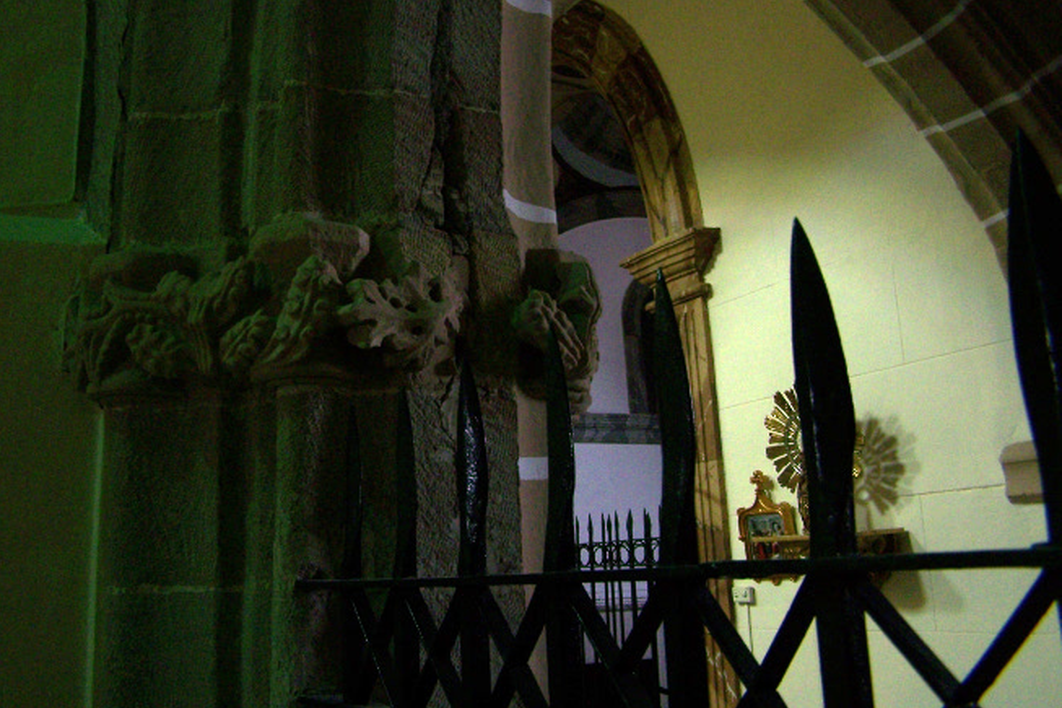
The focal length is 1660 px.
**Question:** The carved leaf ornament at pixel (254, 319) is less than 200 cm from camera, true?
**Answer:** No.

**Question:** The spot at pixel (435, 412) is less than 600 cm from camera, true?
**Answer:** Yes.

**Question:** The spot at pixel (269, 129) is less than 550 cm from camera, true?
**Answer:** Yes.

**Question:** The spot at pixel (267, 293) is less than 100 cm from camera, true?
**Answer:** No.

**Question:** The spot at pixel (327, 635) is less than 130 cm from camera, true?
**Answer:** No.

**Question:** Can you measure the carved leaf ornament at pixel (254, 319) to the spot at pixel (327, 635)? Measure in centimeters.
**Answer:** 47.1

